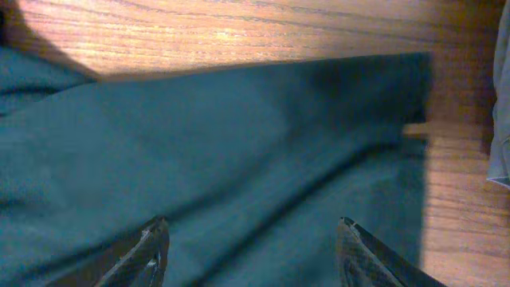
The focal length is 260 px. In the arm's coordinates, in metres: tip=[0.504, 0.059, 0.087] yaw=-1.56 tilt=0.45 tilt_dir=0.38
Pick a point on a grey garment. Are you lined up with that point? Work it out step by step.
Grey garment: at (500, 147)
Where the gripper would land: (275, 189)
Offset right in the image ≈ 0.120 m
Offset up in the image ≈ 0.033 m
Image right, in the arm's axes = (cos(yaw), sin(yaw)) = (cos(-1.56), sin(-1.56)) = (0.011, -1.000)
Image up, in the arm's axes = (-sin(yaw), cos(yaw)) = (1.000, 0.011)
Move = offset right · image right + offset up · image up = 0.120 · (0.011, -1.000) + 0.033 · (1.000, 0.011) = (0.034, -0.120) m
Goal = tip + move = (0.504, 0.059) + (0.034, -0.120) = (0.538, -0.061) m
Length of the move = √(0.034² + (-0.120)²) = 0.125 m
Lined up (within 0.02 m)? 0.125 ≥ 0.02, so no
